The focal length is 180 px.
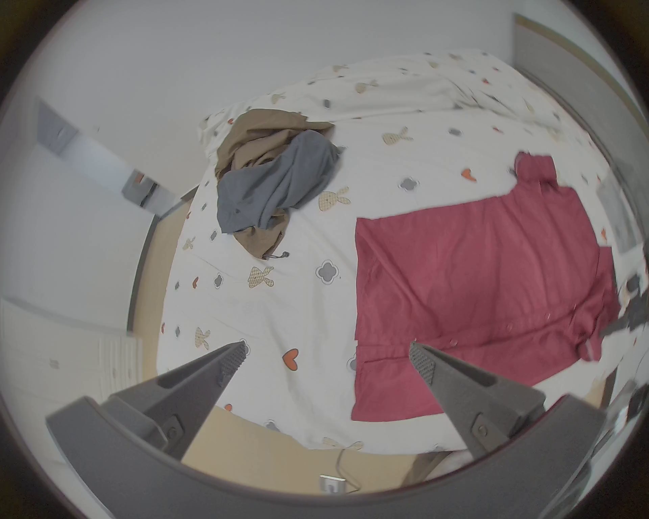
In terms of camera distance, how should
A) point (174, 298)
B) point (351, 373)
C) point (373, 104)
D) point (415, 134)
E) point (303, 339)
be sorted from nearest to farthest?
point (351, 373) → point (303, 339) → point (415, 134) → point (373, 104) → point (174, 298)

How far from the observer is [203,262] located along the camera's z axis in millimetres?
520

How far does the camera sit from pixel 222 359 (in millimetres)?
68

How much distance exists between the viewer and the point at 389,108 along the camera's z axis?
1.440 ft

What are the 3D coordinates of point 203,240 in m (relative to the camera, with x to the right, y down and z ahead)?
(-0.436, -0.071, 0.559)

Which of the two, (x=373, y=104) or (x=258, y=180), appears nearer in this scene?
(x=258, y=180)

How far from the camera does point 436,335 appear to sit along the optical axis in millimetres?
236

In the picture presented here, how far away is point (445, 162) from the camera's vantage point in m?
0.328

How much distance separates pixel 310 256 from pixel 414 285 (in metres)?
0.214

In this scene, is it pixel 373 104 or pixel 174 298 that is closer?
pixel 373 104

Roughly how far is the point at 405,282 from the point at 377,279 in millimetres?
48

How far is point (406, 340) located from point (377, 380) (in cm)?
8.1

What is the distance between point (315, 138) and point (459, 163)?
0.351 metres

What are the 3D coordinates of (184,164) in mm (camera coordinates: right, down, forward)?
(-1196, -818, 1128)

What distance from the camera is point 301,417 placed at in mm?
269

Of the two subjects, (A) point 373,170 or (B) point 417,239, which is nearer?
(B) point 417,239

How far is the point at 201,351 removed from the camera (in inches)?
16.09

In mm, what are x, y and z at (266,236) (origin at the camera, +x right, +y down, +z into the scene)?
(-144, -59, 426)

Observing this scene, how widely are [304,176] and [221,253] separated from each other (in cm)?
33.8

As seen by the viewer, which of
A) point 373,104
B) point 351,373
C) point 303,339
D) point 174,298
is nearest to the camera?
point 351,373

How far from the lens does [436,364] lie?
64 mm

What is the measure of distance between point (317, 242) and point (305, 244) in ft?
0.094

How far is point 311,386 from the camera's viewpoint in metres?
0.285
